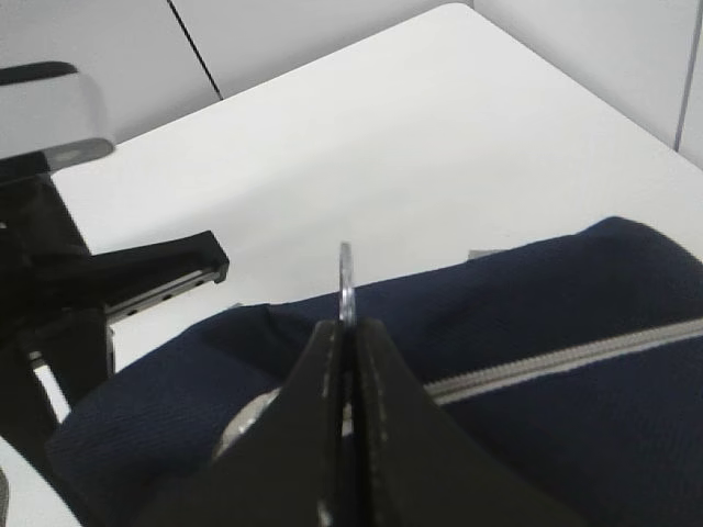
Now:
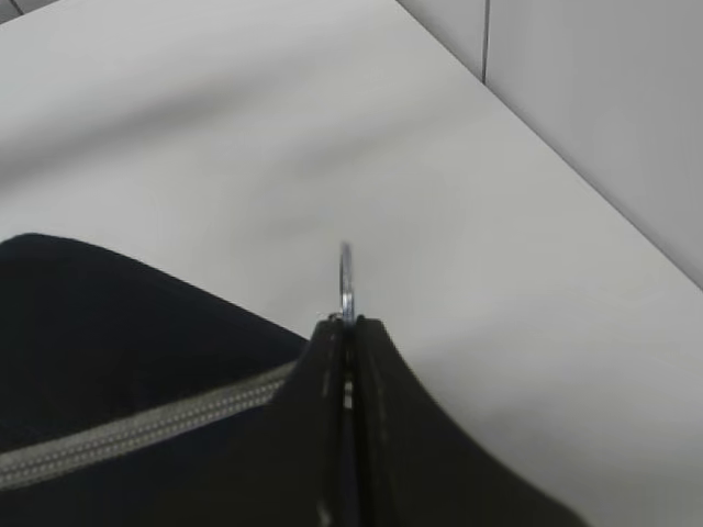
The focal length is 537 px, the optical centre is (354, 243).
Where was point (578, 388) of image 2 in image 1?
out of view
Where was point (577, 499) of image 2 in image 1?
out of view
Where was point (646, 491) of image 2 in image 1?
out of view
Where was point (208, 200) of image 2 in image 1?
[402, 253]
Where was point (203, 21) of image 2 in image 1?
[374, 100]
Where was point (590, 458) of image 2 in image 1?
out of view
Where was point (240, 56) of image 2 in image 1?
[412, 129]
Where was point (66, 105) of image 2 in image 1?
[263, 173]
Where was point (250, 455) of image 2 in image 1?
on the gripper
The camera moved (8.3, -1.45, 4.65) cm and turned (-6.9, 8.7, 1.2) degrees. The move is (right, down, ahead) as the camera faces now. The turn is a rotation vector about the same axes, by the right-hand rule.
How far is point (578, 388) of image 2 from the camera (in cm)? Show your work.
Match in image 1: out of view, so can't triangulate
Depth: about 27.8 cm
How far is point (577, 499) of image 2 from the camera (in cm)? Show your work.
Match in image 1: out of view, so can't triangulate
Depth: about 24.8 cm
